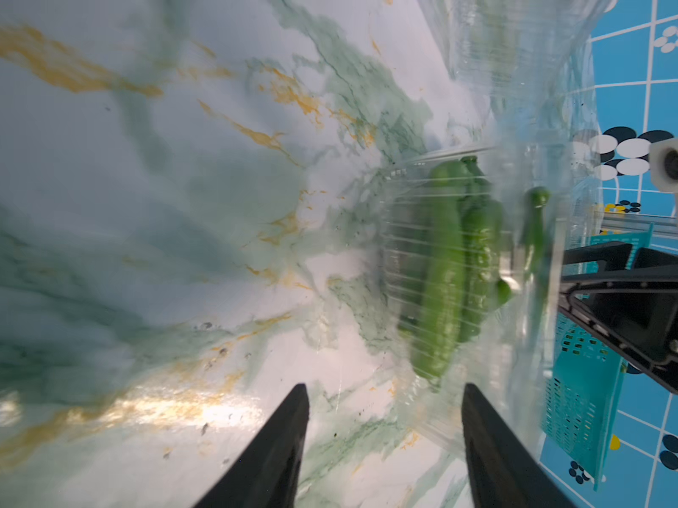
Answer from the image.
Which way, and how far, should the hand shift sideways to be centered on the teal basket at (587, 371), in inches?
9.9 in to the right
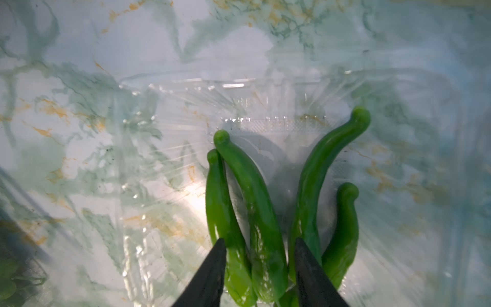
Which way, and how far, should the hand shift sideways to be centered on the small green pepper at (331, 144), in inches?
1.9 in to the right
